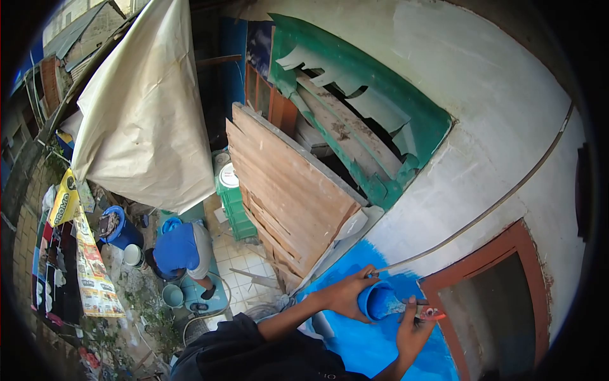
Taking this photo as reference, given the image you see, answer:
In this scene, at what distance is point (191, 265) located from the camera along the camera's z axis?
148.2 centimetres

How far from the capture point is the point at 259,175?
0.998 m

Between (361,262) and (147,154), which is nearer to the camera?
(361,262)

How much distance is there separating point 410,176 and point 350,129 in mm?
268

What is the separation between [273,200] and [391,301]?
0.821 meters

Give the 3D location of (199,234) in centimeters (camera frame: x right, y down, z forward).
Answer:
(-83.8, 37.3, 155.6)

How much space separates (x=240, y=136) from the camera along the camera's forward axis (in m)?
0.932

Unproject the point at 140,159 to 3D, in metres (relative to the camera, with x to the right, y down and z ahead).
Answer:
(-1.145, -0.244, 1.107)

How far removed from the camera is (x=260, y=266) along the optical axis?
2.396m

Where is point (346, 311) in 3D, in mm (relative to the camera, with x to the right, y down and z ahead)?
(106, 239, 328)

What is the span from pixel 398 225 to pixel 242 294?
88.20 inches

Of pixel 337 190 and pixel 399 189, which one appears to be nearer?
pixel 399 189

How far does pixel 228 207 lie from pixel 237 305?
1.253 metres

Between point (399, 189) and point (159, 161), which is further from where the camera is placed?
point (159, 161)

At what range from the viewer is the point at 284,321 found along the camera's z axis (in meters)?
0.343

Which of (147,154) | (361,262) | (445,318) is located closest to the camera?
(445,318)

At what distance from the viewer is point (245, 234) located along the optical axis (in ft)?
8.219

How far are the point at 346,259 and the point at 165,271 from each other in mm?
1797

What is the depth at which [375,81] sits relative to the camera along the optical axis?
433 millimetres

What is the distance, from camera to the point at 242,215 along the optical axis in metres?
2.168

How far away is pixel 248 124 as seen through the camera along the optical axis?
0.855 metres

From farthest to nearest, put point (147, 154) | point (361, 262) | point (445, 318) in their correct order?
point (147, 154), point (361, 262), point (445, 318)

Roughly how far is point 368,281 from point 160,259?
193.6 cm
